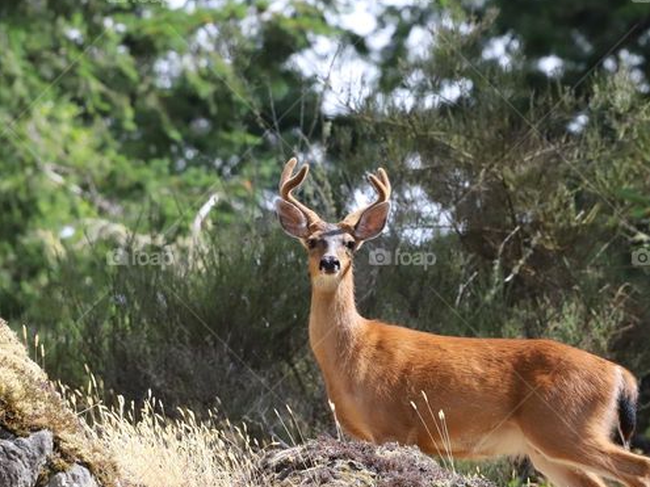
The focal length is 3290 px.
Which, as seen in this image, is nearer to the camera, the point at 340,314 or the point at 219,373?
the point at 340,314

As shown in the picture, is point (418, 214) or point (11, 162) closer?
point (418, 214)

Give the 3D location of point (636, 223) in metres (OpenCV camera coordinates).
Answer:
(2.64, -0.17, 27.92)

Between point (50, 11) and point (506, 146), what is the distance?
17130 mm

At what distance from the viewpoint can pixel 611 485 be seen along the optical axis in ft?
82.5

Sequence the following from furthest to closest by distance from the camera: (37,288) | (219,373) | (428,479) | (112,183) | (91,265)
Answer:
(112,183), (37,288), (91,265), (219,373), (428,479)

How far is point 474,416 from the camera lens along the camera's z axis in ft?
60.3

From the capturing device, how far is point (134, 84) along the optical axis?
170 feet

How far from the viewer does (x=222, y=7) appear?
50.0 m

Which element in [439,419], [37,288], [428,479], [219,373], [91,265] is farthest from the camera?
[37,288]

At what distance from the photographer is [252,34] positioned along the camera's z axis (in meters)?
47.3

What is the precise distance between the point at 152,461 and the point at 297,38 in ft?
108

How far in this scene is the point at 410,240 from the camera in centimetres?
2698

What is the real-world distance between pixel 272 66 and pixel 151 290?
21649 millimetres

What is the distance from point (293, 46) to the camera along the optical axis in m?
46.5

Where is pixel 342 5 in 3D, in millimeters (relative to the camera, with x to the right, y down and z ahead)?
(255, -3543, 49083)

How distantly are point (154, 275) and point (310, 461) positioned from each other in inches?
475

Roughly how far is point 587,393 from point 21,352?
5846 millimetres

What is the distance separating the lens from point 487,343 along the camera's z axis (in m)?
19.1

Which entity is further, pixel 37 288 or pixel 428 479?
pixel 37 288

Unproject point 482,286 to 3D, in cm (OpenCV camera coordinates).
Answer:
(126, 35, 2634)

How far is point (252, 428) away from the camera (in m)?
22.9

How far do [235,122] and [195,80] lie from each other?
12.8 ft
